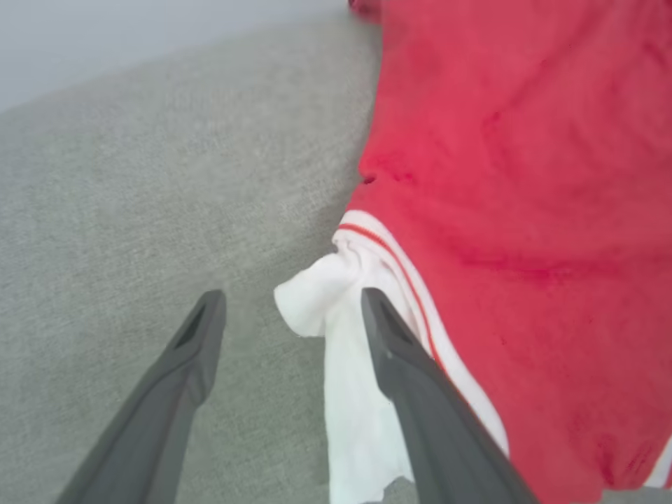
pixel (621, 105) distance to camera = 229 millimeters
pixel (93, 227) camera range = 189 millimeters
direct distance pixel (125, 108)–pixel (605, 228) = 305 millimeters
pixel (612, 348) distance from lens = 183 millimeters
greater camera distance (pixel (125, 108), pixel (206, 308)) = pixel (125, 108)
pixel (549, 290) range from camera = 191 millimeters
